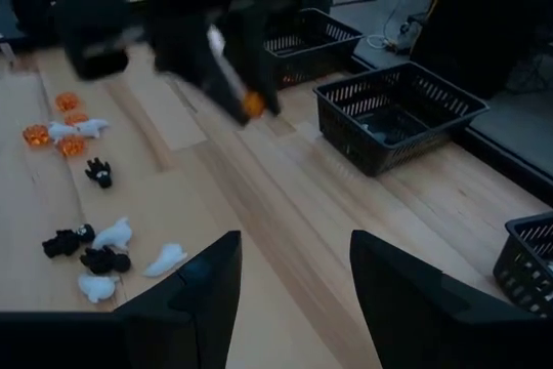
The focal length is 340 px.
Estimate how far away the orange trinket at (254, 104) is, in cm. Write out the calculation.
Real size ≈ 2.0 cm
Endpoints: (254, 91), (254, 117)
Apparent size = 117 - 91 = 26 px
Depth = focal length * real size / apparent size = 340 * 2.0 / 26 = 26.2 cm
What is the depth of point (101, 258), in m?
0.242
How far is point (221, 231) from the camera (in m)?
0.277
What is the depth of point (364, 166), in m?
0.333
